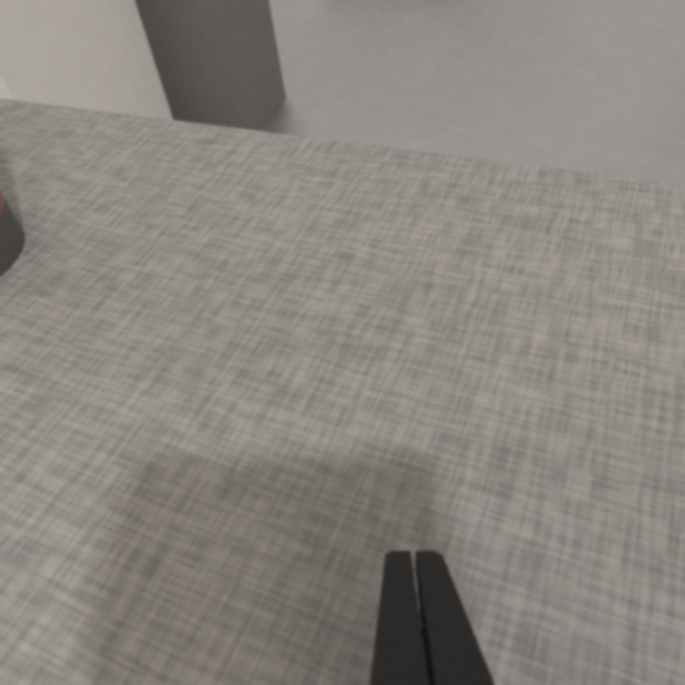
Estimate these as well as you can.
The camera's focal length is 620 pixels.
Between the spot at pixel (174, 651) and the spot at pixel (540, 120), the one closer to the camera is the spot at pixel (174, 651).
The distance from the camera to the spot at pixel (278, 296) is 19 cm.
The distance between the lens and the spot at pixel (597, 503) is 13 cm.
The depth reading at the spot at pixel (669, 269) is 18 cm.
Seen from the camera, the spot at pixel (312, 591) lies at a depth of 13 cm.
